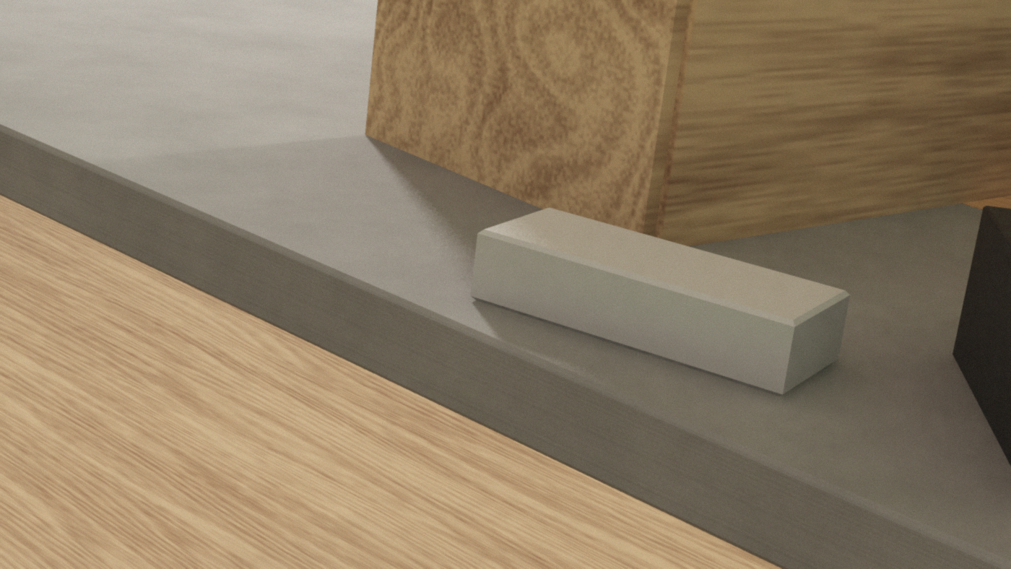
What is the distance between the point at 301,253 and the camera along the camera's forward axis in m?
0.60

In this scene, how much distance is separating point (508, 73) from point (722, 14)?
0.10 m

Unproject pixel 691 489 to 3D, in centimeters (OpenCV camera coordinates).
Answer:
(5.3, 5.8, 50.0)

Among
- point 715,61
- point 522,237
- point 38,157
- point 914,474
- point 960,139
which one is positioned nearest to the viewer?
point 914,474

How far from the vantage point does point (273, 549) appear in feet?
6.95

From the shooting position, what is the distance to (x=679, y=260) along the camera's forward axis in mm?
563

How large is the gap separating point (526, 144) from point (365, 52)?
0.904 ft

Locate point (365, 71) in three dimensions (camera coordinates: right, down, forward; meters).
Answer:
(-0.072, -0.108, 0.900)

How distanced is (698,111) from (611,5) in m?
0.05

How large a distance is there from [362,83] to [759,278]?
36.5 cm

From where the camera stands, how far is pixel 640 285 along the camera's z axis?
543mm

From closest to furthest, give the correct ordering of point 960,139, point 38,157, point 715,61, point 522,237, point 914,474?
point 914,474 → point 522,237 → point 715,61 → point 38,157 → point 960,139

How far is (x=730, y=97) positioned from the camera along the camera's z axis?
655 mm

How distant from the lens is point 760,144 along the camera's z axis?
67.5cm

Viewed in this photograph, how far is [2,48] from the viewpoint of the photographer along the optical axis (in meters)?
0.85

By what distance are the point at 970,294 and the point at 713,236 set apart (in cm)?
13.0

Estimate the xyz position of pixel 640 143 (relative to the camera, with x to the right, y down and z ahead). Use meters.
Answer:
(0.050, -0.052, 0.647)

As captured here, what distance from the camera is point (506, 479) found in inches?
93.97

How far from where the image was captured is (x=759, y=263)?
65.6 centimetres

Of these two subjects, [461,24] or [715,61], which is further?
[461,24]

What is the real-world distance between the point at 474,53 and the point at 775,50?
123 mm

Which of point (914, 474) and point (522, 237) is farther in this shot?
point (522, 237)
